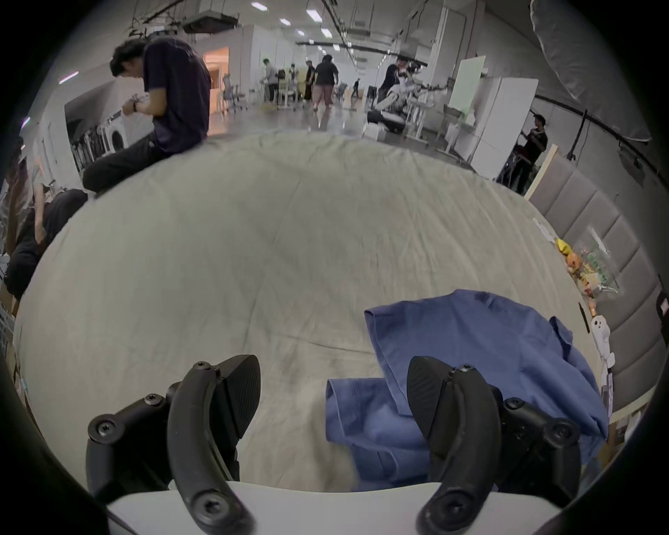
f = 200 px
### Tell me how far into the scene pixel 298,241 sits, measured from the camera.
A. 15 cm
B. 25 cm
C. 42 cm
B.

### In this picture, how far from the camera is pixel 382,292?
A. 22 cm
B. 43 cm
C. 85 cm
A.

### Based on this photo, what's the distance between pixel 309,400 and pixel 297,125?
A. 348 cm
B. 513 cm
A.

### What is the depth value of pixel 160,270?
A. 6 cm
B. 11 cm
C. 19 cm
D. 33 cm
C.

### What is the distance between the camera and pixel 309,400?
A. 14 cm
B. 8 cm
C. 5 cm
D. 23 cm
A.

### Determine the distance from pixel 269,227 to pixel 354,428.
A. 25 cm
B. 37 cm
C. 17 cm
A.

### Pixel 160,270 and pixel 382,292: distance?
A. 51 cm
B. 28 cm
B.

